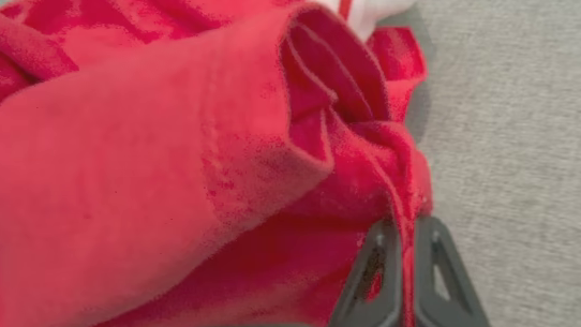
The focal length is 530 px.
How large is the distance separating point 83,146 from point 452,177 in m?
0.099

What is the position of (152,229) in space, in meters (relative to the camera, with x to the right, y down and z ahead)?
(-0.027, 0.014, 0.112)

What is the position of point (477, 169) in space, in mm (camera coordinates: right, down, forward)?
(57, 2, 154)

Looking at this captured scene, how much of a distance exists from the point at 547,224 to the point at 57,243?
12.1cm

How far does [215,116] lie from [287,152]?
0.019 meters

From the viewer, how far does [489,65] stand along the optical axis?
0.622ft

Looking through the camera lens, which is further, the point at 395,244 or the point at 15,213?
the point at 15,213

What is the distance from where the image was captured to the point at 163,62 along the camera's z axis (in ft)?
0.391

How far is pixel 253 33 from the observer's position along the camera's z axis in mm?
106

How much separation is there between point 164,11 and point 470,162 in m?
0.108

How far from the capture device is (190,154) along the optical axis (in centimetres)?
10.9

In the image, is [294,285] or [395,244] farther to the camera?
[294,285]

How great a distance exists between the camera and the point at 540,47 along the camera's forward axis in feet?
0.629

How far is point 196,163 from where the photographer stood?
0.352 feet

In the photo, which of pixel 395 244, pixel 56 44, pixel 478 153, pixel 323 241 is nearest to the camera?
pixel 395 244

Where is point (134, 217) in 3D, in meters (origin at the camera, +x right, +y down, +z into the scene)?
(-0.031, 0.011, 0.115)

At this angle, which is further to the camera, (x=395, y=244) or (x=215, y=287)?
(x=215, y=287)

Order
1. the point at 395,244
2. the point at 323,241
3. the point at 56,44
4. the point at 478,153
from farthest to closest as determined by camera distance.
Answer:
1. the point at 56,44
2. the point at 478,153
3. the point at 323,241
4. the point at 395,244

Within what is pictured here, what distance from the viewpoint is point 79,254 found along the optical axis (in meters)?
0.123

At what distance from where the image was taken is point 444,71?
0.194 meters

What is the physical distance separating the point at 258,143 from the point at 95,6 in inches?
4.86

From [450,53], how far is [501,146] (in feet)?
0.188

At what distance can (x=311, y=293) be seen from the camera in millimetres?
126
